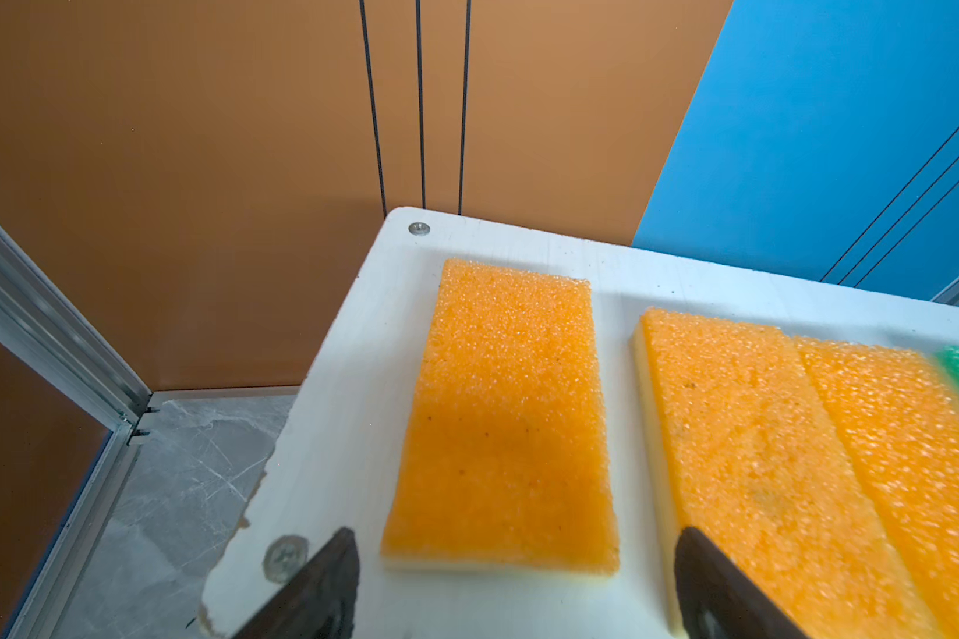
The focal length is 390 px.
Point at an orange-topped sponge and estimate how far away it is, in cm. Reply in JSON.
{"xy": [503, 483], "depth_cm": 12.0}
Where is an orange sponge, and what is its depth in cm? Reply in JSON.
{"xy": [923, 457], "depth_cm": 14.9}
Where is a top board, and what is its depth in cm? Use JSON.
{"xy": [523, 627], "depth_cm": 11.5}
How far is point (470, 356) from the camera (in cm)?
14.8
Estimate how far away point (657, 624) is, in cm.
12.0
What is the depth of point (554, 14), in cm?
28.8
